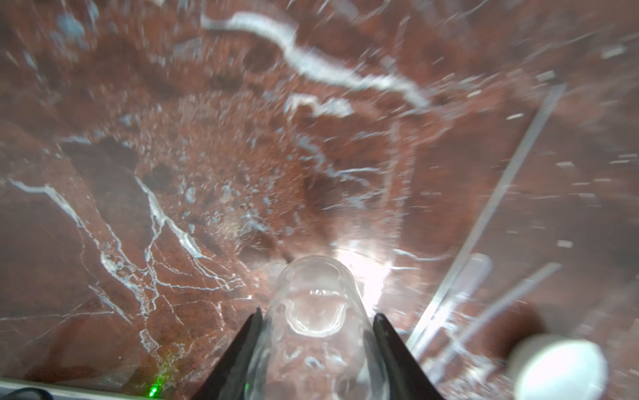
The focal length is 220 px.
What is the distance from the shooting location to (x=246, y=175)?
13.0 centimetres

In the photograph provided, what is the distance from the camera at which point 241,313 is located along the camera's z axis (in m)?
0.15

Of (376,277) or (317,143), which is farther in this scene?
(376,277)

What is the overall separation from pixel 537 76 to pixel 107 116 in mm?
243

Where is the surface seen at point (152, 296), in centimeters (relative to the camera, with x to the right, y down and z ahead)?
(-10.5, 5.8, 14.2)

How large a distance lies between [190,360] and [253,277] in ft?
0.24

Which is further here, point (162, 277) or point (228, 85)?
point (162, 277)

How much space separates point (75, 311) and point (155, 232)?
0.07 metres

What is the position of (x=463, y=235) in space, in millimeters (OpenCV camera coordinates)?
(98, 23, 151)

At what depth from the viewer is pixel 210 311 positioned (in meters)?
0.15

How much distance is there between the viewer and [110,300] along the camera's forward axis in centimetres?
14.0

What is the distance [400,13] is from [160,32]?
0.12 meters

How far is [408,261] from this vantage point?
0.15m

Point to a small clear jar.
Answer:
(316, 312)

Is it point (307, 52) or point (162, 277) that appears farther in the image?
point (162, 277)

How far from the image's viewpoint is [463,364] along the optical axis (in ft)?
0.58

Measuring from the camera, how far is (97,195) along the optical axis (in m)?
0.13

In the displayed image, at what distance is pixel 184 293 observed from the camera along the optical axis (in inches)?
5.64
